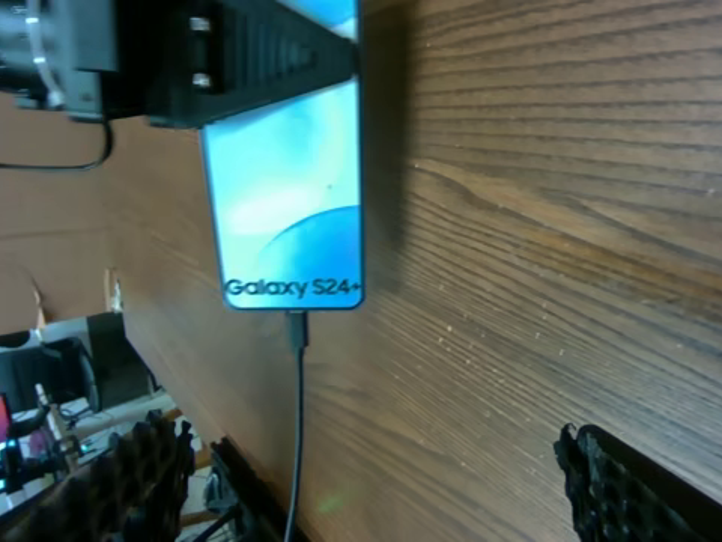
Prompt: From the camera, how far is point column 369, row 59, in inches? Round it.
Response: About 11 inches.

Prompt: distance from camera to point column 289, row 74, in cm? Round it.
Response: Maybe 21 centimeters.

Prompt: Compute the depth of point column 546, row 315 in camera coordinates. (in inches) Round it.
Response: Approximately 8 inches.

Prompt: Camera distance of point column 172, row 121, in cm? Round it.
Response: Approximately 20 centimeters.

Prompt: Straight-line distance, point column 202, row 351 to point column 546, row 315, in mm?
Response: That's roughly 462 millimeters.

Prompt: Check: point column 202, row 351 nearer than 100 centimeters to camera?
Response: yes

